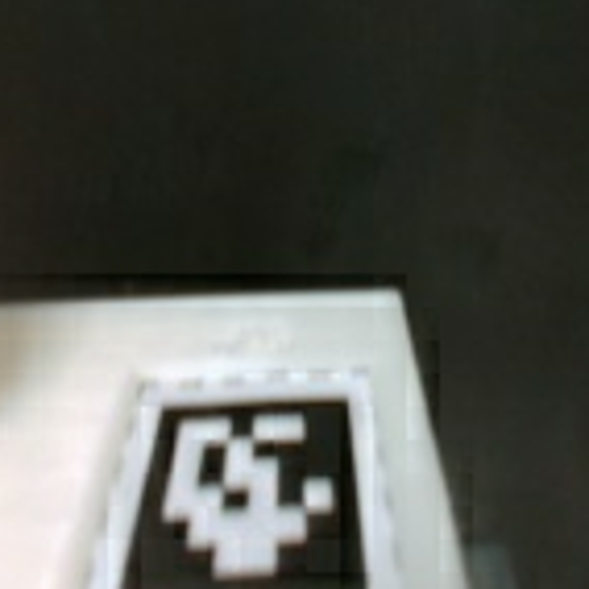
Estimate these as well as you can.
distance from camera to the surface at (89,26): 12.6 centimeters.
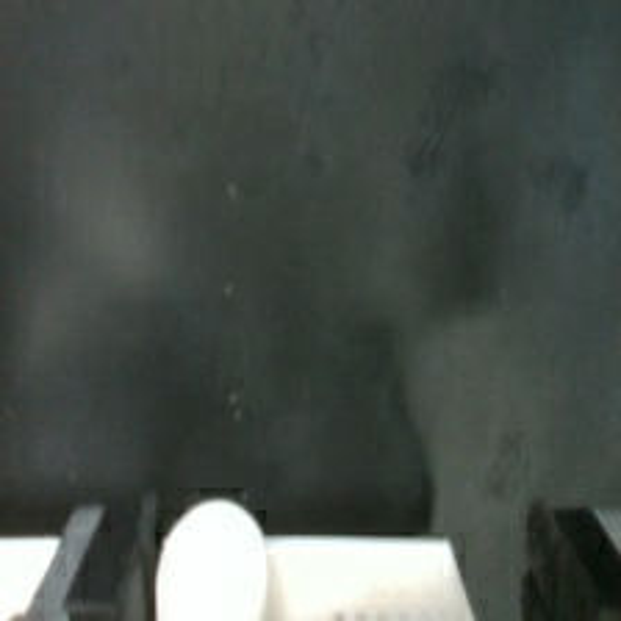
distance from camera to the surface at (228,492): 10.5 centimeters.
